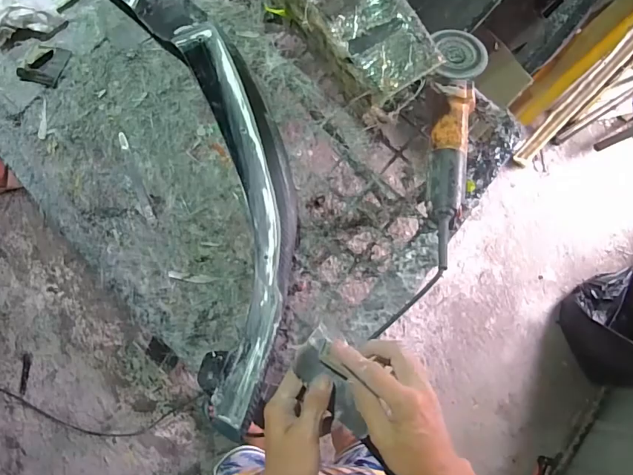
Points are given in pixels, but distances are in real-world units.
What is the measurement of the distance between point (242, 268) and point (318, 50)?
327mm

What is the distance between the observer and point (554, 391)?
1.55 m

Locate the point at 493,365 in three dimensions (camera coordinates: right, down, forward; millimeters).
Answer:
(637, 468, 1522)

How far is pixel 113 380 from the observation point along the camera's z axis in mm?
1248

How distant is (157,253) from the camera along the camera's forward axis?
22.06 inches

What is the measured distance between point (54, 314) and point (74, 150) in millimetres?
889

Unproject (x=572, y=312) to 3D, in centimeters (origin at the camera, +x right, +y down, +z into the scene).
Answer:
(102.3, 30.2, 160.7)

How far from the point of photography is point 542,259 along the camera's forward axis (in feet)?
5.55

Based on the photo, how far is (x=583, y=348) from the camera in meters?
1.59

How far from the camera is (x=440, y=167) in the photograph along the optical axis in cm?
58.9

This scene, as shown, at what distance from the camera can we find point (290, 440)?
0.36 m

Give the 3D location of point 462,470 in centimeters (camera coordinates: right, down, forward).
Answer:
(12.7, 20.9, 35.4)

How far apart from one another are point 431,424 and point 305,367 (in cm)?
12.1

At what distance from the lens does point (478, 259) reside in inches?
62.85

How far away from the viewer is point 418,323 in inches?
59.00
